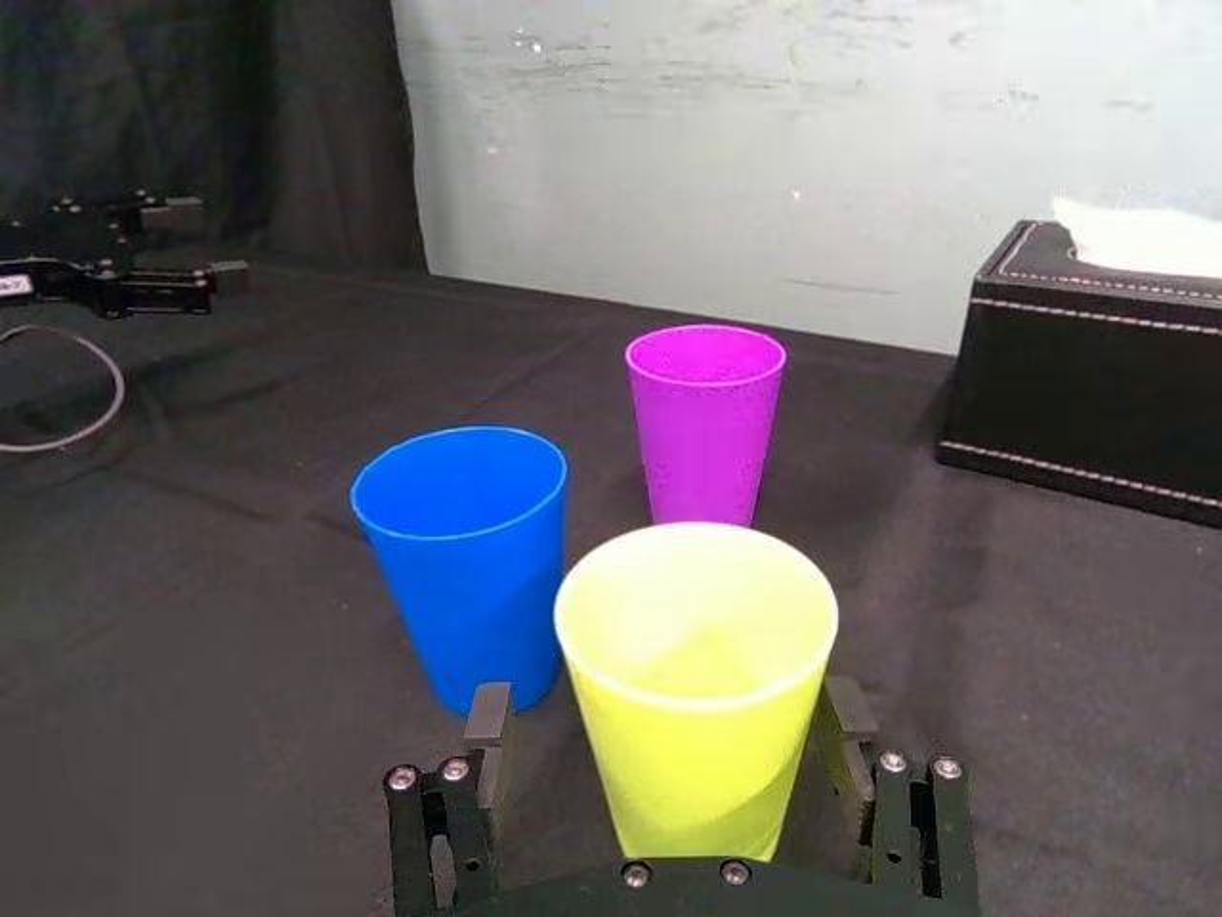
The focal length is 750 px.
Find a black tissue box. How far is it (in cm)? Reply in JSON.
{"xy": [1098, 383], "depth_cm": 32.1}
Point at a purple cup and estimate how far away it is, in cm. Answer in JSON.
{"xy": [705, 423], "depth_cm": 28.4}
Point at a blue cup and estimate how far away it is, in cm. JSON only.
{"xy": [463, 554], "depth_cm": 20.1}
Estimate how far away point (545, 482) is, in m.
0.24
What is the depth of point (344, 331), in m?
0.58
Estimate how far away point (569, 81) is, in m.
0.84
